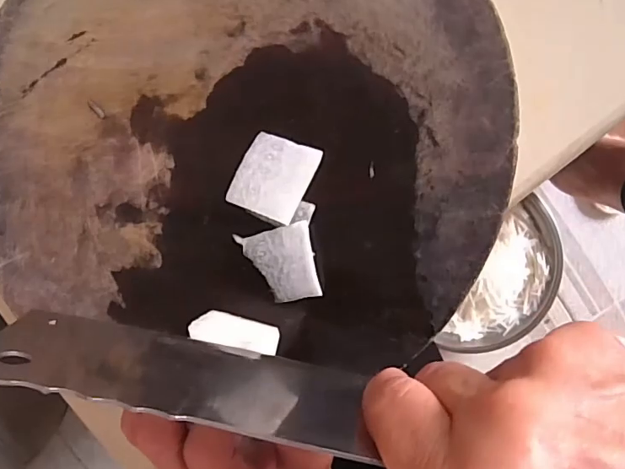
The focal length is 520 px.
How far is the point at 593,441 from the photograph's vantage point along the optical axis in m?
0.099

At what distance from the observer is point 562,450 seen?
9.8 cm

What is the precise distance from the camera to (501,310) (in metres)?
0.631

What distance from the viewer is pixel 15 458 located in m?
0.636

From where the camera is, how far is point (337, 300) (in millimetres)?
229

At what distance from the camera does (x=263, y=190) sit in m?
0.225

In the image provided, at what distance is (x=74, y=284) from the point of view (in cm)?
26.5

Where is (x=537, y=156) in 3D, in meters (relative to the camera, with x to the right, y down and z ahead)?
(0.107, -0.043, 0.235)

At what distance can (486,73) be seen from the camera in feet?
0.660

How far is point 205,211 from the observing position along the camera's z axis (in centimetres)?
24.0

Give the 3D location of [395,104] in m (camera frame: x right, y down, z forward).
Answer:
(0.034, -0.055, 0.212)

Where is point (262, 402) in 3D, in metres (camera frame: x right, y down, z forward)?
(-0.023, 0.077, 0.231)
